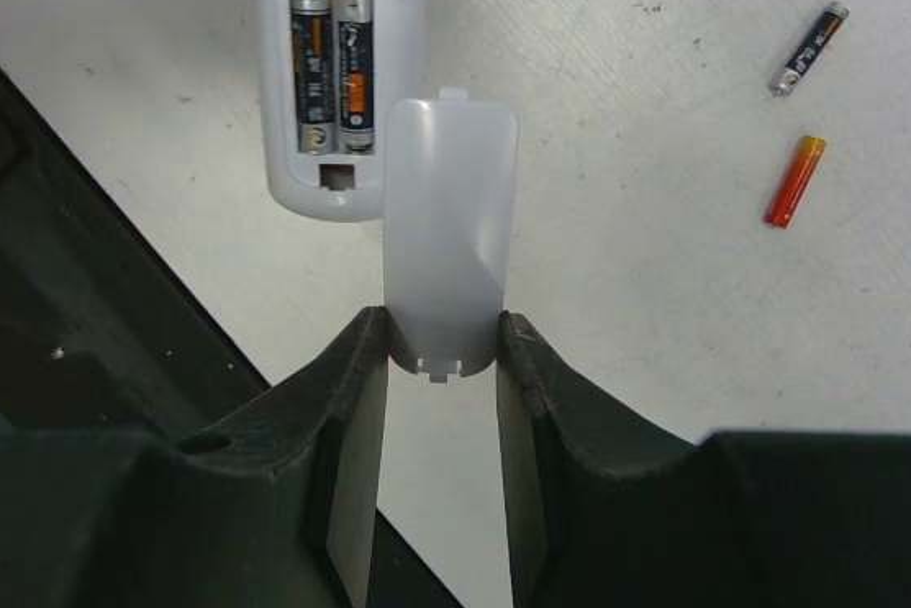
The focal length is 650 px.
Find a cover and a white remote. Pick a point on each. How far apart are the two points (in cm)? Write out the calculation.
Cover: at (454, 210), depth ≈ 13.8 cm
White remote: at (400, 13), depth ≈ 16.2 cm
Difference in the image plane ≈ 5.2 cm
Depth difference = 16.2 − 13.8 = 2.4 cm
Straight-line distance = √(difference in the image plane² + depth difference²) = √(5.2² + 2.4²) = 5.7 cm
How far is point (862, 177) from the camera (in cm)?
29.6
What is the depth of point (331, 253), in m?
0.33
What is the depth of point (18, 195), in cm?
33.6
